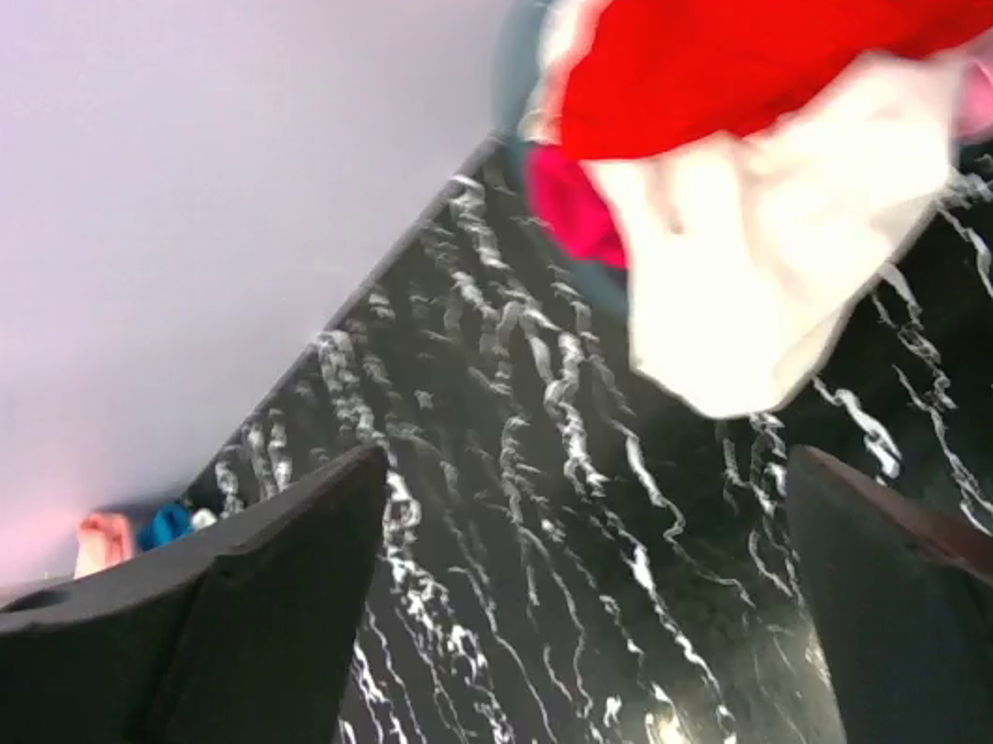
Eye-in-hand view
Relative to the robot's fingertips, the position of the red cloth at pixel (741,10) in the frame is higher.
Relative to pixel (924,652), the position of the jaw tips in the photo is higher.
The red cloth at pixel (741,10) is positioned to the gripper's right.
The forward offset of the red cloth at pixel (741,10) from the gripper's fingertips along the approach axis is 22.5 cm.
